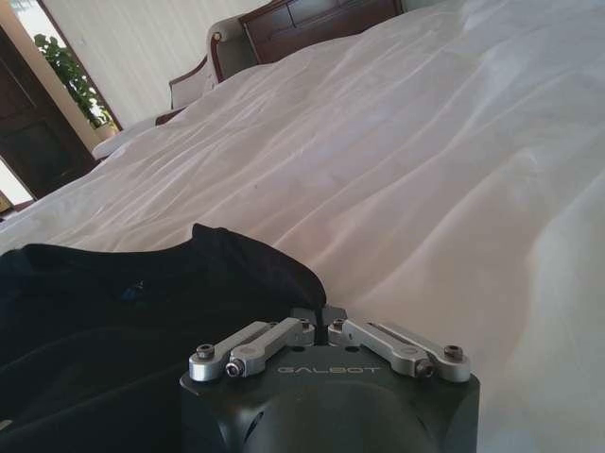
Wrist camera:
Could you estimate how far pixel (153, 168) is from the camera?
Answer: about 26.7 inches
Which sits in front relative to the camera, pixel (38, 81) or pixel (522, 154)?
Answer: pixel (522, 154)
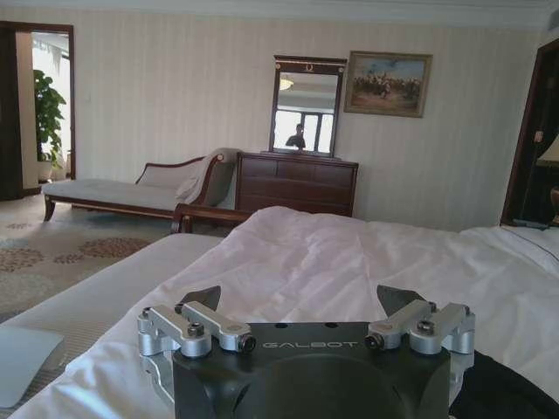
Could you estimate how far pixel (44, 257) is from the camera?
Answer: about 96.4 inches
Which sits in front relative to the camera, pixel (252, 278) or pixel (250, 94)?
Answer: pixel (252, 278)
